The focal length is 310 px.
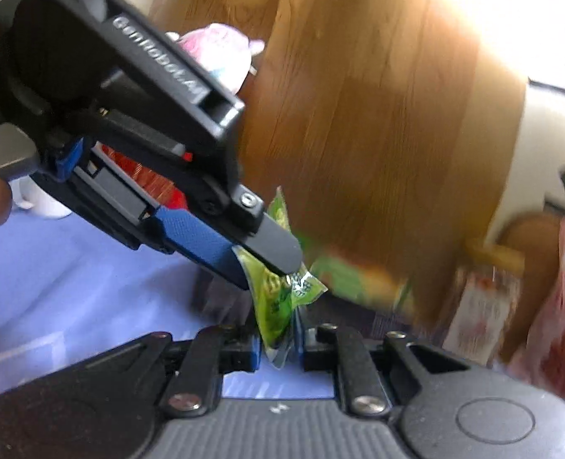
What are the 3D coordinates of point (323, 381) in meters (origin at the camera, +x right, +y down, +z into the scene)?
(0.036, 0.132, 0.246)

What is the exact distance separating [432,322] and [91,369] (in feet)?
1.524

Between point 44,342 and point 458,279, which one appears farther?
point 458,279

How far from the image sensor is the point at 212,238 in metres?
0.156

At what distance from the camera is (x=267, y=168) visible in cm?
49.1

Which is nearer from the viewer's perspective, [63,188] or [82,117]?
[82,117]

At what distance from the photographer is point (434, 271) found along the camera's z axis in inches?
16.45

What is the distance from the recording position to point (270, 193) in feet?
1.631

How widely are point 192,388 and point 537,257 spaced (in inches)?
18.80

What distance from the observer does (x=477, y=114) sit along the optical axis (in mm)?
349

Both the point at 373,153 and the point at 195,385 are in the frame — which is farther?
the point at 373,153

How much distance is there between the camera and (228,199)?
0.117 metres

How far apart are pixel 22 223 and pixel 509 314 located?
2.076 ft

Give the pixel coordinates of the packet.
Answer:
[279,301]

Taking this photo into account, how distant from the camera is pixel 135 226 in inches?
5.75

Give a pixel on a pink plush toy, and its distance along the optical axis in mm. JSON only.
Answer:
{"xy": [218, 54], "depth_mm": 370}

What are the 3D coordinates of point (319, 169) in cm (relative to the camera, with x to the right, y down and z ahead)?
(5.6, -9.0, 45.9)

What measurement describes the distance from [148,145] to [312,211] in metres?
0.385

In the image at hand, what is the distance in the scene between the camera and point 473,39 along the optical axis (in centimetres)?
32.5
